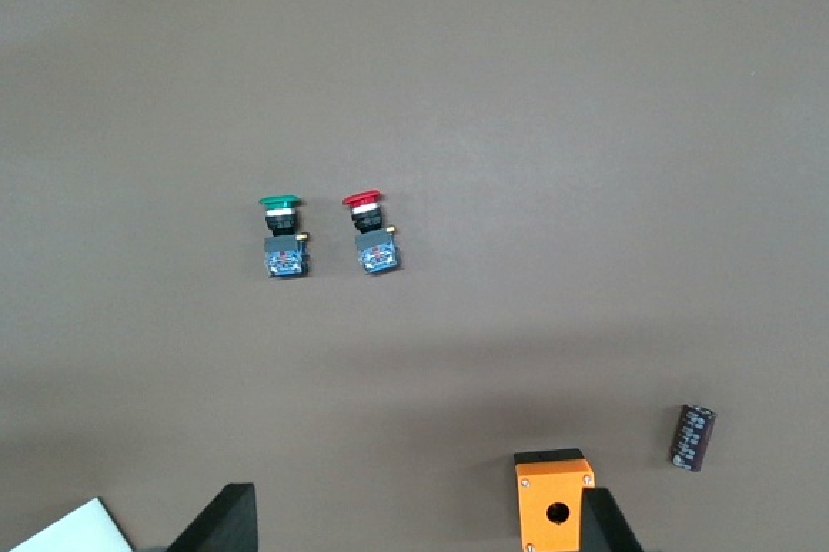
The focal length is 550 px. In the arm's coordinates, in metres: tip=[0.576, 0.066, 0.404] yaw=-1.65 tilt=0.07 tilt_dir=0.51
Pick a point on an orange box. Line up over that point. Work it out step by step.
Orange box: at (552, 477)
Going straight down, the gripper lands at: (461, 335)
Gap right in the image ≈ 0.087 m
Gap up in the image ≈ -0.131 m
Image right, in the arm's axes = (cos(yaw), sin(yaw)) = (cos(-1.65), sin(-1.65)) = (-0.079, -0.997)
Image up, in the arm's axes = (-sin(yaw), cos(yaw)) = (0.997, -0.079)
Move = gap right * image right + gap up * image up = 0.087 * (-0.079, -0.997) + (-0.131) * (0.997, -0.079) = (-0.137, -0.076) m
New position = tip + move = (0.576, 0.066) + (-0.137, -0.076) = (0.439, -0.010) m
Distance to move = sqrt((-0.137)^2 + (-0.076)^2) = 0.157 m
Lined up before the move (within 0.02 m)? 0.157 >= 0.02, so no
